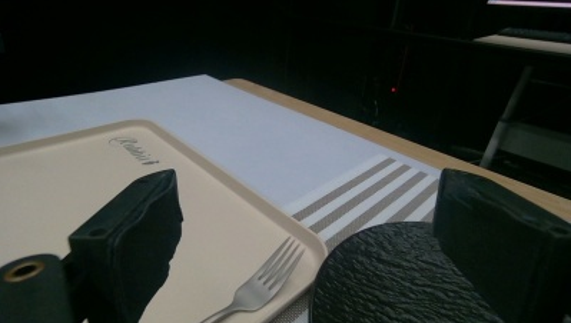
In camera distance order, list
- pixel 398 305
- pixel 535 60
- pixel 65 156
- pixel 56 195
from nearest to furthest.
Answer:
pixel 398 305 → pixel 56 195 → pixel 65 156 → pixel 535 60

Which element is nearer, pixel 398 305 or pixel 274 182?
pixel 398 305

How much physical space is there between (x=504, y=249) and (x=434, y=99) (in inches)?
67.88

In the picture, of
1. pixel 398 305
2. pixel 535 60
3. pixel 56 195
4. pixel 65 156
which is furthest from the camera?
pixel 535 60

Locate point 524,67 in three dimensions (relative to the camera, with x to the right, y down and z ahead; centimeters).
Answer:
(99.1, -38.9, 130.9)

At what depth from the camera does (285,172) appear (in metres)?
0.385

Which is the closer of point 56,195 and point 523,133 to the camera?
point 56,195

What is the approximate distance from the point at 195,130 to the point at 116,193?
0.176 m

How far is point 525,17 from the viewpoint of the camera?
1.243 meters

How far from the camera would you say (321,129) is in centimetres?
51.2

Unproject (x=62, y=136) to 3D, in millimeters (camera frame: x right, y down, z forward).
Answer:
(-298, -34, 406)

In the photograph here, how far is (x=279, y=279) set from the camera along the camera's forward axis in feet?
0.788

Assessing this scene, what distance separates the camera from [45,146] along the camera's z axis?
392 mm

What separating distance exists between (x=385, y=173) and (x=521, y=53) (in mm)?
939

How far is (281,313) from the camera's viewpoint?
21.8 cm

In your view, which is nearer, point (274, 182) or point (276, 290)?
point (276, 290)

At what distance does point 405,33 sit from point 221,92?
827 mm

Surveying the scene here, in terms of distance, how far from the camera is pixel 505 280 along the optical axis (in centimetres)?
7.0

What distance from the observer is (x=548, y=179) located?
141.7cm

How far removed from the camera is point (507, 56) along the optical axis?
3.366 ft

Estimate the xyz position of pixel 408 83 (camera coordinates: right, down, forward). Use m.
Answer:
(0.659, -0.418, 1.682)

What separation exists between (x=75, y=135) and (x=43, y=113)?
136 mm

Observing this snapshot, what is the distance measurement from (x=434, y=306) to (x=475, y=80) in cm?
152.3
